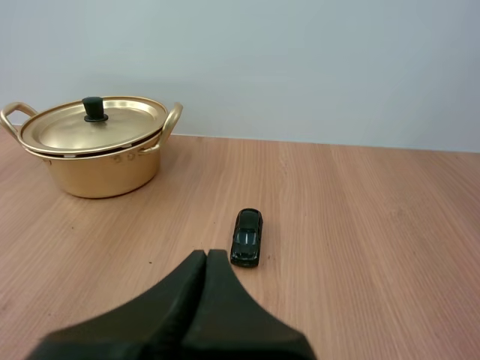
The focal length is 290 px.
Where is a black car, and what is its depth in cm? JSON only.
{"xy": [249, 224], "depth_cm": 29.3}
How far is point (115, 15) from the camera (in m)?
0.39
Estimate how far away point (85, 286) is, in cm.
25.0
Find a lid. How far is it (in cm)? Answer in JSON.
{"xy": [88, 125], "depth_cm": 35.0}
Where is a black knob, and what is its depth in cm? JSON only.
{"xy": [94, 103], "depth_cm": 34.6}
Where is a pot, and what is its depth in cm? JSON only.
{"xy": [97, 144], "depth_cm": 31.3}
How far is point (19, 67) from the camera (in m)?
0.45
